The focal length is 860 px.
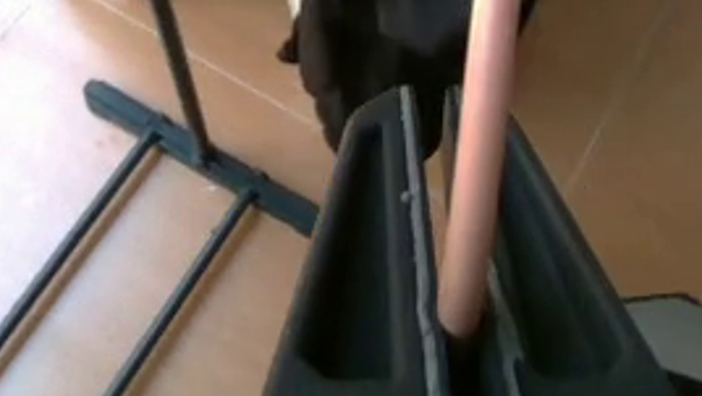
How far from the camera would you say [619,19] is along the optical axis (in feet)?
4.258

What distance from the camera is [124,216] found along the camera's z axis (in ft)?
3.817

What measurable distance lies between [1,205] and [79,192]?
104mm

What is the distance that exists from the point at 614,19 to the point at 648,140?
0.673 feet

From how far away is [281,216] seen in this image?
116.5 cm

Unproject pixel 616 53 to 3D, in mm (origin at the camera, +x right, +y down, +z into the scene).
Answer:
(404, -220, 1277)

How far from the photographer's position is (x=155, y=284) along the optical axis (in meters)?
1.134

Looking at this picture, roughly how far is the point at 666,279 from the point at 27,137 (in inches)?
35.54

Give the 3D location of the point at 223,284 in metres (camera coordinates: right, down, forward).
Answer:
(-0.166, 0.112, 1.137)

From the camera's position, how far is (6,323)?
1097 millimetres

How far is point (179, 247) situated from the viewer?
3.782ft

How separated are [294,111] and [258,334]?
0.325 m

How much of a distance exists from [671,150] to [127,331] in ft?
2.609

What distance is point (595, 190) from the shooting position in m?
1.199

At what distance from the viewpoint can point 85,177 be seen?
117.9 cm

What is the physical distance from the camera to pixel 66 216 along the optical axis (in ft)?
3.799

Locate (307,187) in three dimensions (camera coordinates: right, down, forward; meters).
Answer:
(-0.059, -0.016, 1.192)
